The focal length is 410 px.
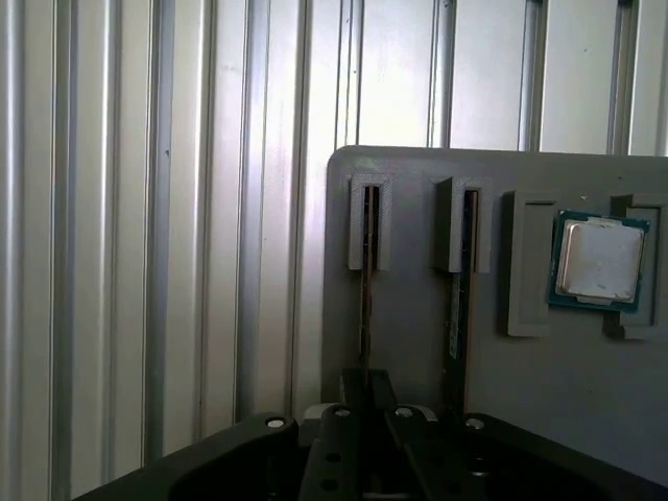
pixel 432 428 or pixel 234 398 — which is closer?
pixel 432 428

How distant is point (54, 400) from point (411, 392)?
0.154 m

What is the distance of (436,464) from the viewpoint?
8.5 cm

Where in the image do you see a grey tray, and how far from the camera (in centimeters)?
(412, 343), 17.2 centimeters

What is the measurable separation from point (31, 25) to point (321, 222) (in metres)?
0.146

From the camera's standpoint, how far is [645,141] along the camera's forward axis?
17.6cm

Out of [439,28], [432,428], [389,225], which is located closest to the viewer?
[432,428]

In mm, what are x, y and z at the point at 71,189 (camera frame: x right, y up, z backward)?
(-111, 28, -173)

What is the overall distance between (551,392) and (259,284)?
133mm

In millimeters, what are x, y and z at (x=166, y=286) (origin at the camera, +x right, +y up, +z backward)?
(-72, -14, -176)

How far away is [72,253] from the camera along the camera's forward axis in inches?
6.84

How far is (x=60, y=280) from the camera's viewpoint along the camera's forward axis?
0.174 m

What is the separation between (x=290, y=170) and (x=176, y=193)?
0.049m

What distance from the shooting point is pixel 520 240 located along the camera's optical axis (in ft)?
0.526

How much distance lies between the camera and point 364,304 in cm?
16.6

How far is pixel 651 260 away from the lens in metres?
0.163

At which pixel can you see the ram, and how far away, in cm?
(365,296), 16.5 cm

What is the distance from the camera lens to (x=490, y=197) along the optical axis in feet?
0.489

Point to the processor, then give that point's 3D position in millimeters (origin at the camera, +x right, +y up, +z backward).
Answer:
[596,261], at (102, -3, -159)

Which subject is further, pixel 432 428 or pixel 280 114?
pixel 280 114
